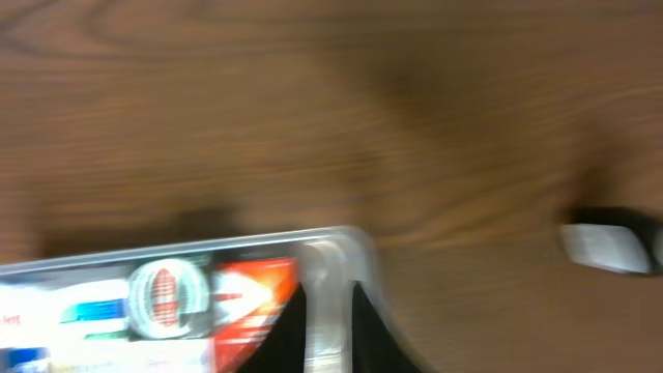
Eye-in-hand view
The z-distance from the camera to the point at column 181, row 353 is 27.0 cm.
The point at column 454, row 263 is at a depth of 30.1 cm.
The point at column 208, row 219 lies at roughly 30.9 cm from the camera.
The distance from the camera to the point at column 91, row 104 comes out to 31.9 cm.
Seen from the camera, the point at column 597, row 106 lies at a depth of 30.6 cm.
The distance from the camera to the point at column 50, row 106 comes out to 32.0 cm.
